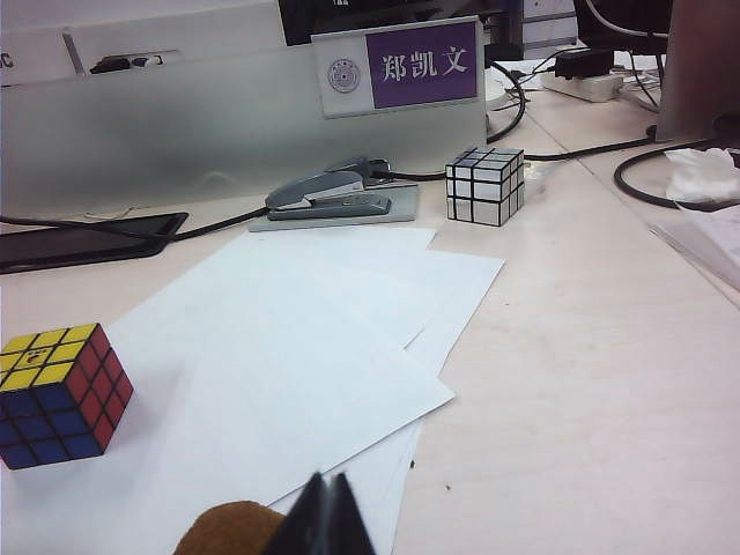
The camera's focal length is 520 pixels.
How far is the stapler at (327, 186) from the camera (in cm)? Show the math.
Physical size ≈ 5.0 cm
Opposite edges: (326, 169), (329, 217)
Apparent size = √((329 - 326)² + (217 - 169)²) = 48 px
Distance = focal length · physical size / apparent size = 520 · 5.0 / 48 = 54.2 cm
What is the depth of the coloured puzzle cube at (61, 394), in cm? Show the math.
Physical size ≈ 7.9 cm
Opposite edges: (51, 330), (72, 459)
Apparent size = √((72 - 51)² + (459 - 330)²) = 131 px
Distance = focal length · physical size / apparent size = 520 · 7.9 / 131 = 31.4 cm
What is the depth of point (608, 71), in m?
0.830
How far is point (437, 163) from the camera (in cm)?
64.7
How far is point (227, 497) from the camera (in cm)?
27.5
